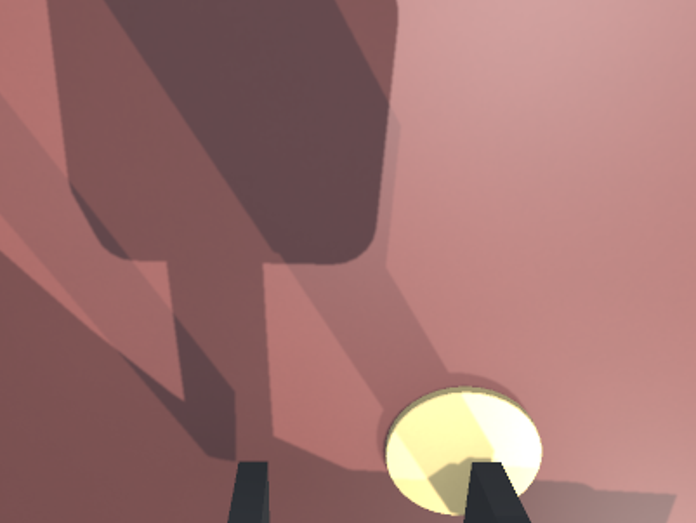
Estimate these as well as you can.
Query: Of the spot at (x=223, y=275) and the coin at (x=459, y=440), which do my fingertips lie closer to?
A. the spot at (x=223, y=275)
B. the coin at (x=459, y=440)
Result: B
Query: Do I correct left or right to get aligned with the tray at (x=278, y=275)?
A. left
B. right
Result: A
Query: How should the TCP move vertically in its camera image, up or down, to point straight at the tray at (x=278, y=275)?
A. up
B. down
Result: A
